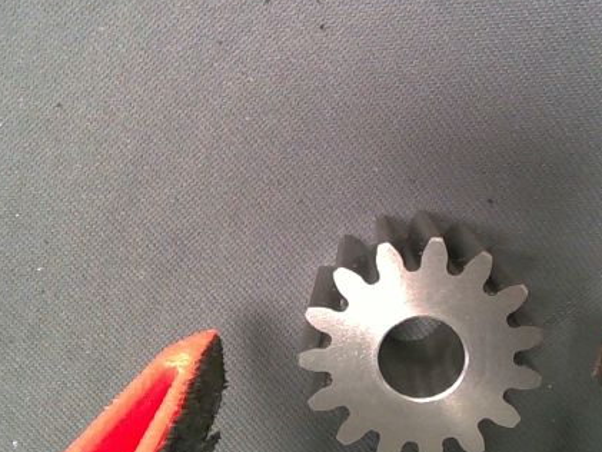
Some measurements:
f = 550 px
- depth from camera for the mat at x=117, y=39
- 114 mm
- Between the spot at x=149, y=329 and the spot at x=366, y=305, which is at greater depth?
- the spot at x=149, y=329
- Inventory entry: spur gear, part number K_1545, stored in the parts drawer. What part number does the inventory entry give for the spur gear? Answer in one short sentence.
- The part number is K_1545.
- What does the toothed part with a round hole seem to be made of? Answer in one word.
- Metal
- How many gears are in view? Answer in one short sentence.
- There is one gear in view.
- How long would a straight line from the mat at x=117, y=39 to the spot at x=408, y=382 be?
- 88 mm
- Tell me the distance from the camera to the spot at x=79, y=133.
- 118 mm
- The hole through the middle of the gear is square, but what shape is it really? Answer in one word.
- Round
